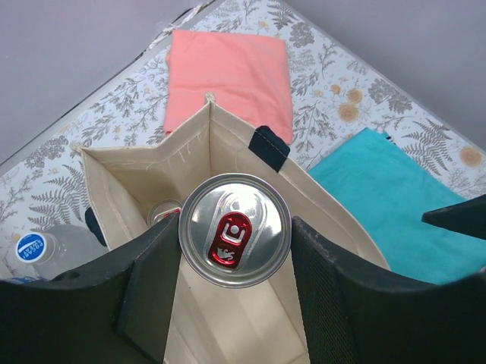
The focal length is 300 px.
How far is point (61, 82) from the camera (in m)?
0.52
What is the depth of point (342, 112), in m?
0.57
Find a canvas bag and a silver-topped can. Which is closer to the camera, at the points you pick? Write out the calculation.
Canvas bag: at (220, 325), depth ≈ 45.0 cm
Silver-topped can: at (235, 224), depth ≈ 13.2 cm
Compare the depths: 13.2 < 45.0
Answer: silver-topped can
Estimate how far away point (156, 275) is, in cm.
10.1
